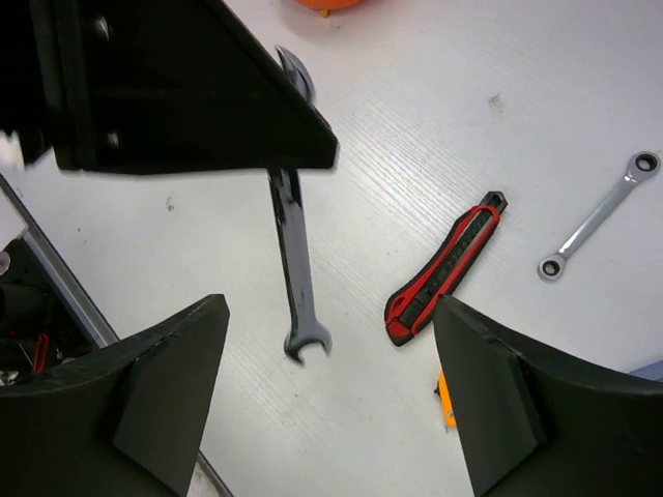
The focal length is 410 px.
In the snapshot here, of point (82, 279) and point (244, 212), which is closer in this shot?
point (244, 212)

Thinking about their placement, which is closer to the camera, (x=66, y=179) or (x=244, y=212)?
(x=244, y=212)

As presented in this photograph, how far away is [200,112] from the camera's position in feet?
0.408

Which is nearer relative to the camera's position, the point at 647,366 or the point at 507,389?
the point at 507,389

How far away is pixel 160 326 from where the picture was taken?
10.9 centimetres

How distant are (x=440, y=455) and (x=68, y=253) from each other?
455 mm

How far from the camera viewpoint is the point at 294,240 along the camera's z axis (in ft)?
0.561

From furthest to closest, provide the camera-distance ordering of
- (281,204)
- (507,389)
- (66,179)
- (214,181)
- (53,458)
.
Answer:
(66,179) → (214,181) → (281,204) → (507,389) → (53,458)

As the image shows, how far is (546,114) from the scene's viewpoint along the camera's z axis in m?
0.371

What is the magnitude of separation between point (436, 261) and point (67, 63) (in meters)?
0.304

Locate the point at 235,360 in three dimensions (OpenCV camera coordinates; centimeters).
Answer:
(-9.0, 11.1, 39.7)

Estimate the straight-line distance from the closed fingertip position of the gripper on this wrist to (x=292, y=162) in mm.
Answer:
52

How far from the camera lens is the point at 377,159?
1.324ft

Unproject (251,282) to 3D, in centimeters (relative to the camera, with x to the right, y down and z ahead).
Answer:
(-7.7, 3.6, 41.1)

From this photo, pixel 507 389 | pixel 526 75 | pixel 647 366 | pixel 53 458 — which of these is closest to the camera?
pixel 53 458

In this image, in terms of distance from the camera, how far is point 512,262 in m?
0.352

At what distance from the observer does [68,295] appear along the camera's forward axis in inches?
18.15

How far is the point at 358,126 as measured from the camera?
41.7 cm

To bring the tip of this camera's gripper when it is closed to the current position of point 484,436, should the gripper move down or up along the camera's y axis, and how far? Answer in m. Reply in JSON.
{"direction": "down", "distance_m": 0.026}

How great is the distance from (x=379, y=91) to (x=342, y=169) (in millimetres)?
91

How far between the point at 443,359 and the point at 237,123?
0.102m

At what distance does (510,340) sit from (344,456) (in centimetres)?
30.5

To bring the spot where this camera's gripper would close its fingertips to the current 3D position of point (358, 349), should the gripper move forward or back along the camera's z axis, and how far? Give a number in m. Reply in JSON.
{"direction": "forward", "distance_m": 0.221}

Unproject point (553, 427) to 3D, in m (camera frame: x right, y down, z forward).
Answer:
(0.038, 0.031, 0.069)

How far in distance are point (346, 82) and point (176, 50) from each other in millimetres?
344

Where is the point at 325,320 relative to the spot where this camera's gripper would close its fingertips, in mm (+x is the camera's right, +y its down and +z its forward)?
(-2, 48, 234)

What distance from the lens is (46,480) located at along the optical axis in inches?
2.40
